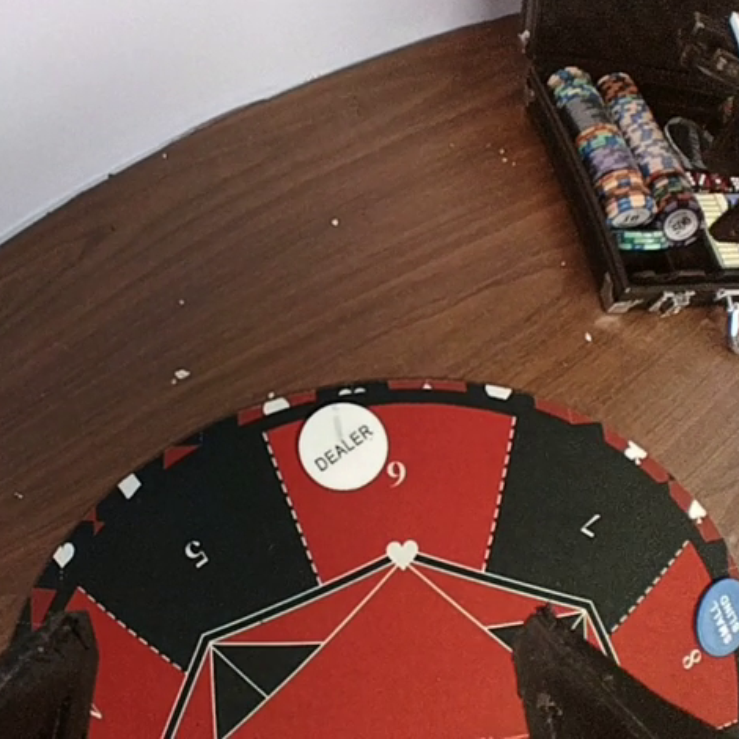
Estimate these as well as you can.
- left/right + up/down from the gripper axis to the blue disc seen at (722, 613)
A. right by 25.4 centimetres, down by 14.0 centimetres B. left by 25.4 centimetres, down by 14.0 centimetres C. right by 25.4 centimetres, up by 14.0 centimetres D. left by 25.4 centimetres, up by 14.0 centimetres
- A
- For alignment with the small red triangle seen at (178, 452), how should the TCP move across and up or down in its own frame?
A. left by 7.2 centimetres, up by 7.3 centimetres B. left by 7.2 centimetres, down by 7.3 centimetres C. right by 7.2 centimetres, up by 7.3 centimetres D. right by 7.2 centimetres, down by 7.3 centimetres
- B
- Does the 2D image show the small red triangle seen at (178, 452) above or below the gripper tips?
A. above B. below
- A
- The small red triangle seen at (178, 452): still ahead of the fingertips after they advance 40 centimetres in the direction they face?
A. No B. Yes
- A
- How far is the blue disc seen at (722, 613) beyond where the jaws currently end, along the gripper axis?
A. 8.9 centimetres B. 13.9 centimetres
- A
